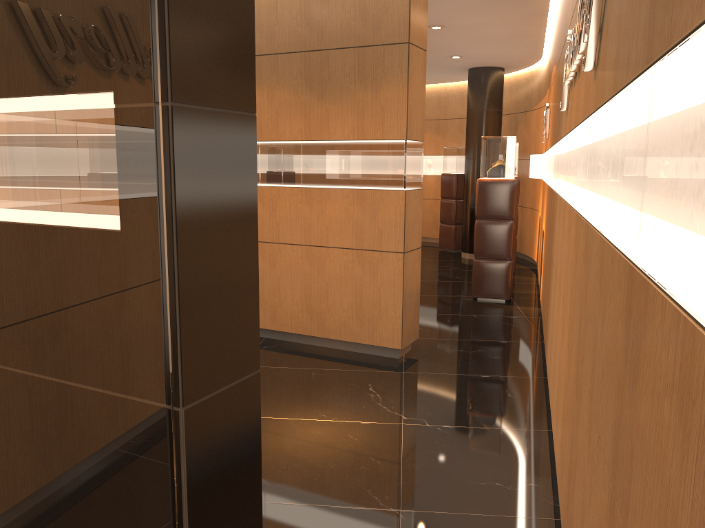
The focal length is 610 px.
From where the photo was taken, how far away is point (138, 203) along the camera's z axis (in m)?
1.59

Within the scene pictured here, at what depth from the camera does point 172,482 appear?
1821 mm

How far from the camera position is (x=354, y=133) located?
509 cm

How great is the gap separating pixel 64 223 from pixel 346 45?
409 centimetres

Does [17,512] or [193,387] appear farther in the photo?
[193,387]

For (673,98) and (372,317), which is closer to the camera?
(673,98)

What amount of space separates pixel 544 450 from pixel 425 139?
33.2 feet

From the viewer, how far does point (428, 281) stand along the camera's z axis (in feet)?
28.8

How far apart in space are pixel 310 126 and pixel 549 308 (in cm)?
249

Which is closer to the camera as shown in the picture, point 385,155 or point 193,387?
point 193,387

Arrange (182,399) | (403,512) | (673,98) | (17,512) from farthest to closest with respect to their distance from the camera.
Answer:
(403,512), (182,399), (17,512), (673,98)

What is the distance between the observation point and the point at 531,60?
965 centimetres

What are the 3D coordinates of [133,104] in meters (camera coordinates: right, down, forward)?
(-0.56, -0.41, 1.55)

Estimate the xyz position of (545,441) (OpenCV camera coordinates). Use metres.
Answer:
(1.18, 1.08, 3.72)

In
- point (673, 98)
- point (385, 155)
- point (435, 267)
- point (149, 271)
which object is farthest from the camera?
point (435, 267)

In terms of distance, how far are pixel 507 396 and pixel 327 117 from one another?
2686 mm

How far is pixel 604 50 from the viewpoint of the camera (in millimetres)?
2007

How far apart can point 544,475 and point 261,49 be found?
4112 mm

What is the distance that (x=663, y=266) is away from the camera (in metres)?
1.03

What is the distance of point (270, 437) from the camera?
372 centimetres

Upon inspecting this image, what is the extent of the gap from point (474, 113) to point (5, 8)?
9985mm

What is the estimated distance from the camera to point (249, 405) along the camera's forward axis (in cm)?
211

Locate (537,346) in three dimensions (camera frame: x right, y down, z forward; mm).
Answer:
(1711, 768, 5650)
